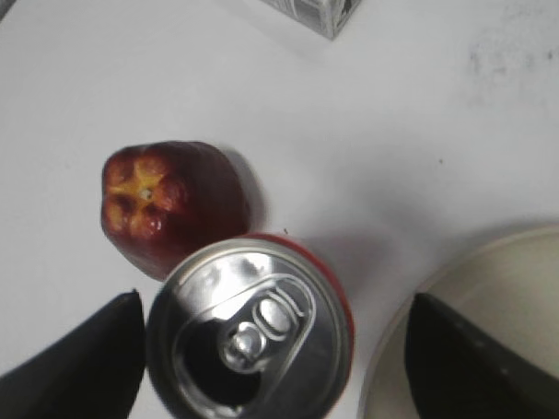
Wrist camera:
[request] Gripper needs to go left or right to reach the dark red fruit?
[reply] left
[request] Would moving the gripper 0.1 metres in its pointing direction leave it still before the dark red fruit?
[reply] no
